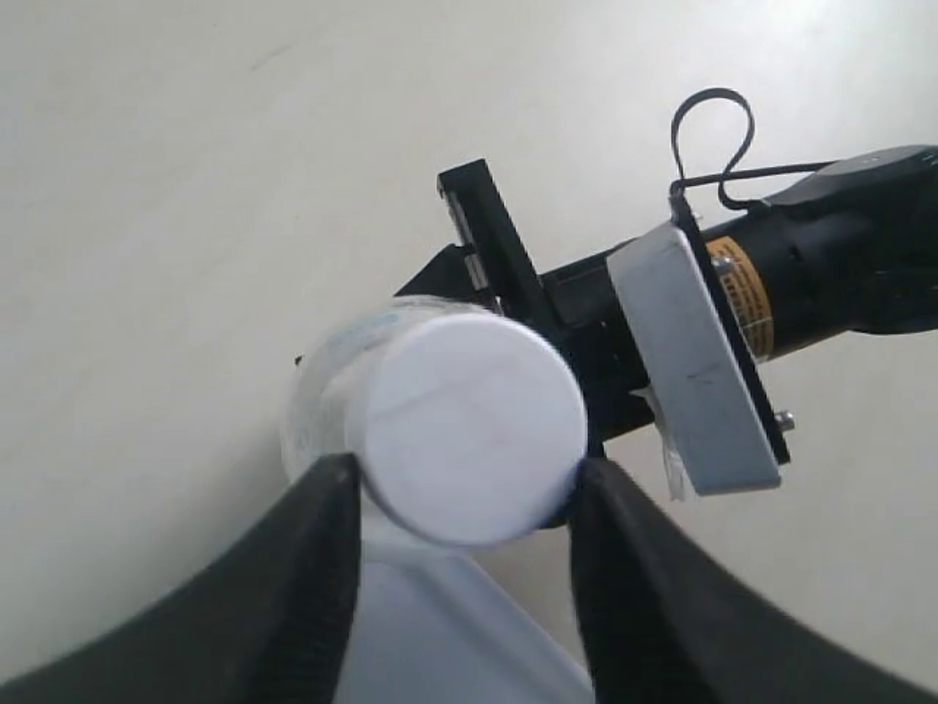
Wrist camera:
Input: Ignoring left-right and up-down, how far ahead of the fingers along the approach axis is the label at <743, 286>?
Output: About 12.6 cm.
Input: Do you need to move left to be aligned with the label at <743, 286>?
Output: No.
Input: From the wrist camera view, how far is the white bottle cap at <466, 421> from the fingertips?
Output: About 1.8 cm.
